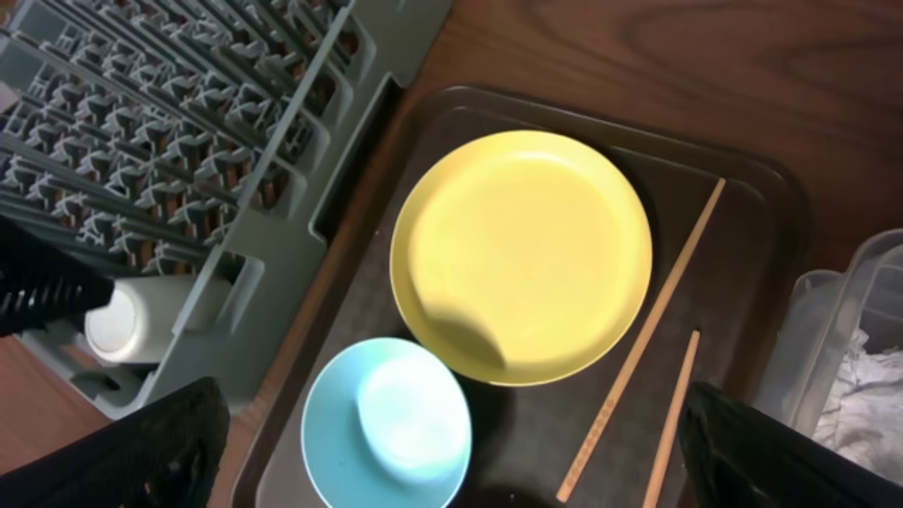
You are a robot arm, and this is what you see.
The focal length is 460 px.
What forward advance puts the fingertips level with the yellow plate seen at (522, 254) in mm? No need to be exact.
237 mm
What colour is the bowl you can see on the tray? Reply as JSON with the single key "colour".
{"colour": "light blue"}
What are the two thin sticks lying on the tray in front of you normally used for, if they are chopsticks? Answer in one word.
Eating
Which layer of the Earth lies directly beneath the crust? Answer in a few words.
The mantle
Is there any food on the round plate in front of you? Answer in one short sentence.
No, the plate is empty.
Which way, and how far, should the hand shift sideways to be centered on the yellow plate seen at (522, 254) in mm? No need to be exact.
54 mm to the right
